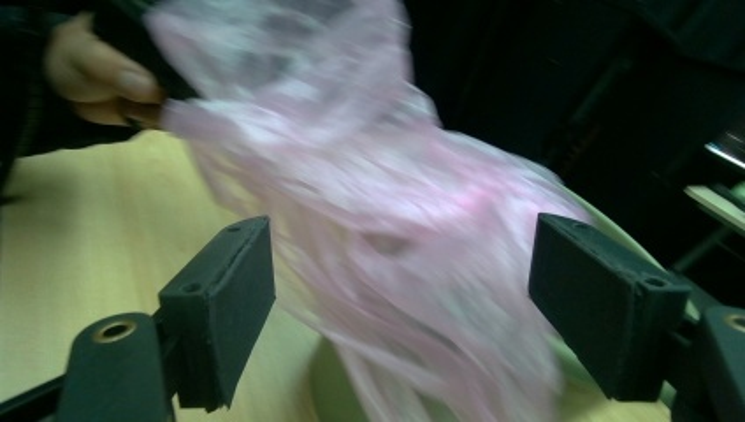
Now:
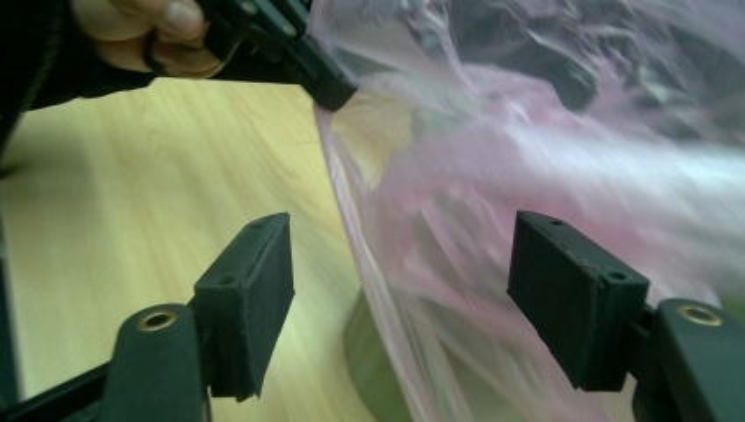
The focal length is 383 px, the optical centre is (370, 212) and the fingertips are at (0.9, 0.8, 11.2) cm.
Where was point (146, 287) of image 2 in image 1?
[124, 300]
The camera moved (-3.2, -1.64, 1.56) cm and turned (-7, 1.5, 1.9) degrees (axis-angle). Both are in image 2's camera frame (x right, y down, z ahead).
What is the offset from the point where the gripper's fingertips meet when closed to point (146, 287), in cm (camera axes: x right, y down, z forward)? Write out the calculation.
In image 1: (124, 300)
Lens distortion: small
Without the rotation = (124, 300) rotated by (7, -1.5, -1.9) degrees = (117, 261)
Disparity in x = 117 - 146 = -29 px
Pixels from centre = 117 - 370 = -253 px
Depth = (focal length * move right - pixels from centre * move ahead) / disparity = (383 * (-3.2) - (-253) * 1.56) / (-29) = (-1225.6 - (-394.68)) / (-29) = -830.92 / (-29) = 28.7 cm
Right of the camera ≈ -16.9 cm
Down from the camera ≈ 5.7 cm
Offset = (right, down, depth) - fingertips = (-16.9, 5.7, 28.7) - (0.9, 0.8, 11.2) = (-17.8, 4.9, 17.5) cm
Between the fingers? no
